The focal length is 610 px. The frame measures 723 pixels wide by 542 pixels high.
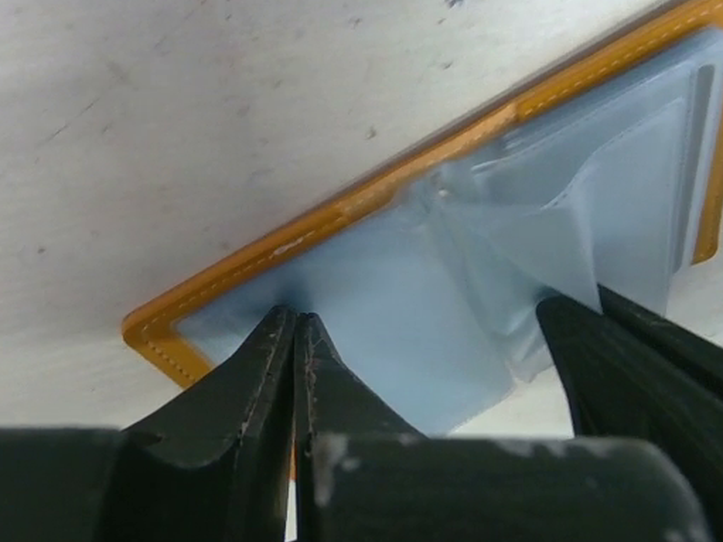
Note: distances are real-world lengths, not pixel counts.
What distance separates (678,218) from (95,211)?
172mm

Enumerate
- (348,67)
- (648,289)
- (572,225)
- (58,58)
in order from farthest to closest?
(648,289)
(572,225)
(348,67)
(58,58)

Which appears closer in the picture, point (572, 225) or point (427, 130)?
point (427, 130)

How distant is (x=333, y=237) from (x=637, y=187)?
90 millimetres

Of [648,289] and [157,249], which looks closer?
[157,249]

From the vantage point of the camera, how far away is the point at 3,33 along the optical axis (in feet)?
0.285

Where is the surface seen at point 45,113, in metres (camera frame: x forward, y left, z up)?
(0.098, 0.053, 0.026)

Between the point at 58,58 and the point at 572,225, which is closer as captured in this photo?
the point at 58,58

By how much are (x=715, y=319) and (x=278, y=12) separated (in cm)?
23.8

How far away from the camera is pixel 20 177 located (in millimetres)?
104

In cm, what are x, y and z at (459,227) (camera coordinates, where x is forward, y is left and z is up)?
(15.4, -2.4, 1.1)

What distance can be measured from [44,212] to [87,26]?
0.037 m

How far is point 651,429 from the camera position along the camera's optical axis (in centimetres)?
15.2

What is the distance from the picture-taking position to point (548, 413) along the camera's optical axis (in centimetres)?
27.8

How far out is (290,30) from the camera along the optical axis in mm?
105

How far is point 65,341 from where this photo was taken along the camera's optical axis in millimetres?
134

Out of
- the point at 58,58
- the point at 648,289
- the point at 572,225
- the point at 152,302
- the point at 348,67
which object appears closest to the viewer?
the point at 58,58

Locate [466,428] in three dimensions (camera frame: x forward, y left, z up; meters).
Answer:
(0.250, -0.041, -0.063)

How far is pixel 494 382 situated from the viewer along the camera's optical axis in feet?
0.707

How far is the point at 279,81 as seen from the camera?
11.1 cm

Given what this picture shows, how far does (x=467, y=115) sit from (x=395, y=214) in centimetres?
2.7

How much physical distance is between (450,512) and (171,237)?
0.106 metres

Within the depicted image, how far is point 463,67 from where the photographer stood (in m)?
0.125
